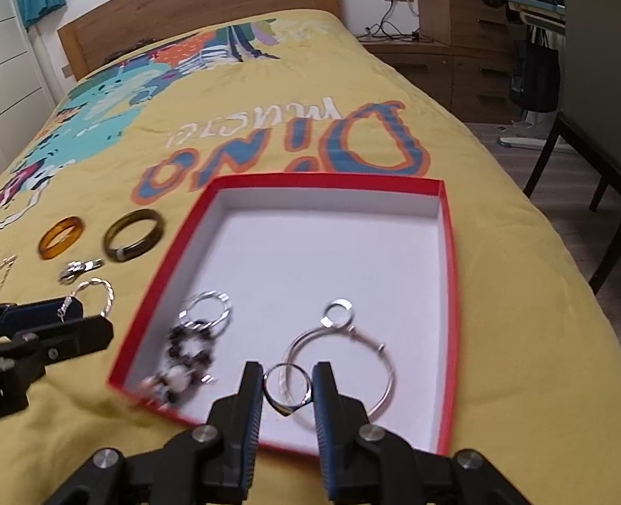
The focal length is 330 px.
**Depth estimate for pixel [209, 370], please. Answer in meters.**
About 0.203 meters

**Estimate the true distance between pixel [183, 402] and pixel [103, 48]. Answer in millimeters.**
About 2050 millimeters

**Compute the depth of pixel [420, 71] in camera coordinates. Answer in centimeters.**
About 133.7 centimeters

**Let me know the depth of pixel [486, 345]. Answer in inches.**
About 7.4 inches

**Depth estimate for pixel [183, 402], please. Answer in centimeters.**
About 18.8 centimeters

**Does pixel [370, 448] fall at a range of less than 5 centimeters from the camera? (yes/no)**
No

